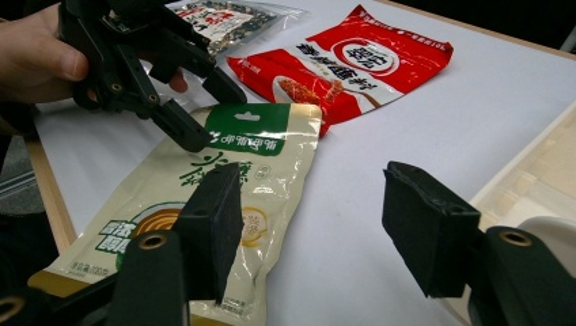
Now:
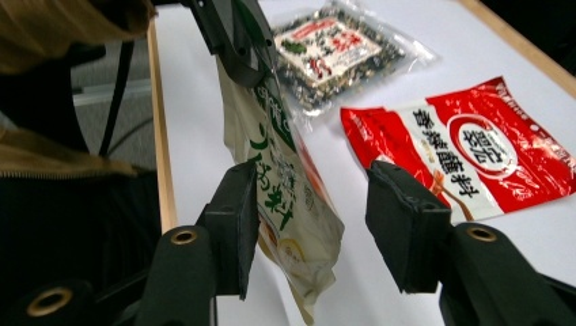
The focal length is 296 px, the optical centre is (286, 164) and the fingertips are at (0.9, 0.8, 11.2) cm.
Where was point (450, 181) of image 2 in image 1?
[348, 83]
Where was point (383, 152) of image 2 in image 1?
[276, 75]
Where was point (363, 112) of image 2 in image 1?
[249, 56]
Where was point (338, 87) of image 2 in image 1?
[221, 48]
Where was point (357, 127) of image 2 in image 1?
[247, 66]
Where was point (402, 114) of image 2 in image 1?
[287, 49]
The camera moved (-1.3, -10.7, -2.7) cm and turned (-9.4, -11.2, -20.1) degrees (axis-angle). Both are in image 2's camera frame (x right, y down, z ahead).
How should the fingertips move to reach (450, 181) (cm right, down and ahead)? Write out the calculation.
Same point in image 1: (348, 83)
Lens distortion: small
Without the rotation = (348, 83) rotated by (9.4, 11.2, 20.1) degrees = (454, 62)
Parallax in y = 62 − 181 = -119 px
Pixels from centre = 62 − 164 = -102 px
Depth = (focal length × move down − pixels from centre × move ahead) / parallax = (296 × (-10.7) − (-102) × (-2.7)) / (-119) = (-3167.2 − 275.4) / (-119) = -3442.6 / (-119) = 28.9 cm
Right of the camera = (x − centre x) × depth / focal length = (450 − 286) × 28.9 / 296 = 16.0 cm
Down from the camera = (y − centre y) × depth / focal length = (181 − 164) × 28.9 / 296 = 1.7 cm
From the fingertips = (right, down, depth) − fingertips = (16.0, 1.7, 28.9) − (0.9, 0.8, 11.2) = (15.1, 0.9, 17.7) cm
Between the fingers? no
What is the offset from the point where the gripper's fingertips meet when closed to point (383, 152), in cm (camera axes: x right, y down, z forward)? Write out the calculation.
Same point in image 1: (276, 75)
Lens distortion: small
Without the rotation = (276, 75) rotated by (9.4, 11.2, 20.1) degrees = (378, 30)
Parallax in y = 30 − 152 = -122 px
Pixels from centre = 30 − 164 = -134 px
Depth = (focal length × move down − pixels from centre × move ahead) / parallax = (296 × (-10.7) − (-134) × (-2.7)) / (-122) = (-3167.2 − 361.8) / (-122) = -3529 / (-122) = 28.9 cm
Right of the camera = (x − centre x) × depth / focal length = (383 − 286) × 28.9 / 296 = 9.5 cm
Down from the camera = (y − centre y) × depth / focal length = (152 − 164) × 28.9 / 296 = -1.2 cm
From the fingertips = (right, down, depth) − fingertips = (9.5, -1.2, 28.9) − (0.9, 0.8, 11.2) = (8.6, -2.0, 17.7) cm
Between the fingers? no
